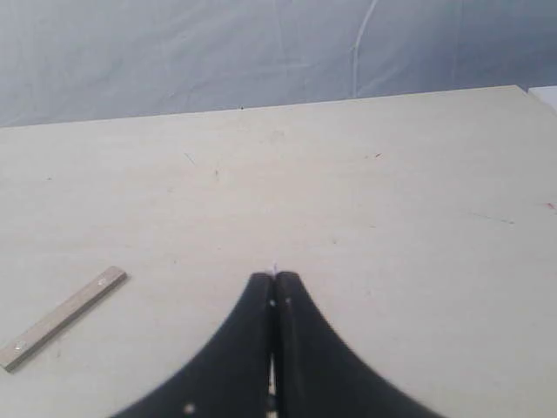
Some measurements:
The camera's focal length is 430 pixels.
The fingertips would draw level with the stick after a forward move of 19.3 centimetres.
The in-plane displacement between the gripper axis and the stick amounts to 17.1 centimetres left and 14.7 centimetres down.
